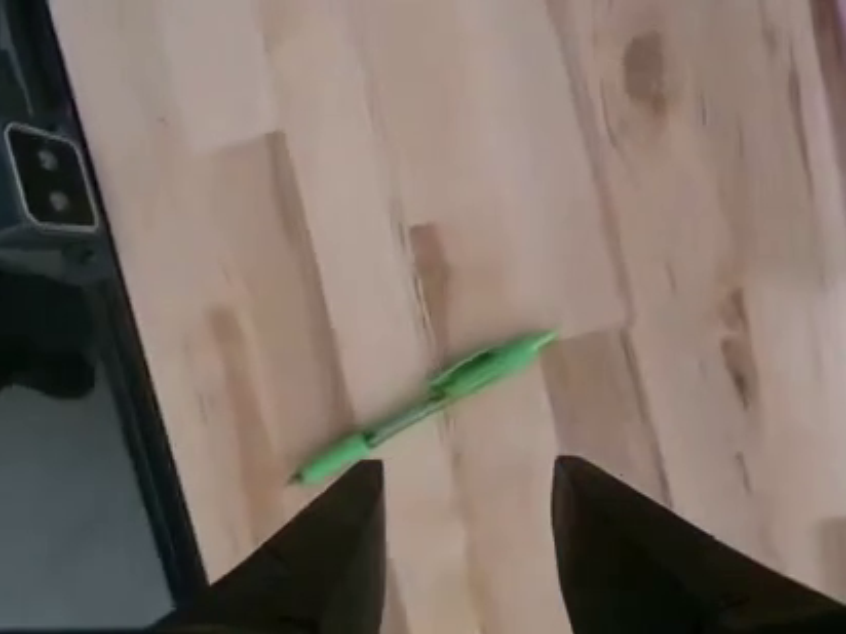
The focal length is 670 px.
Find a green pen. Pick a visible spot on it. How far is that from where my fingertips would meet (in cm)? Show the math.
Where the fingertips would meet: pixel (469, 484), depth ≈ 10.9 cm
Green pen: pixel (424, 411), depth ≈ 30.1 cm
Forward = object depth - fingertip depth = 30.1 - 10.9 = 19.2 cm
Right of the fingertips ≈ -0.2 cm
Down from the fingertips ≈ 0.0 cm
Straight-line distance = sqrt(forward^2 + right^2 + down^2) = sqrt(19.2^2 + (-0.2)^2 + 0.0^2) = 19.2 cm
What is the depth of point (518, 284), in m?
0.292
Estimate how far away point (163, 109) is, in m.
0.305
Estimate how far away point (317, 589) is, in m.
0.064
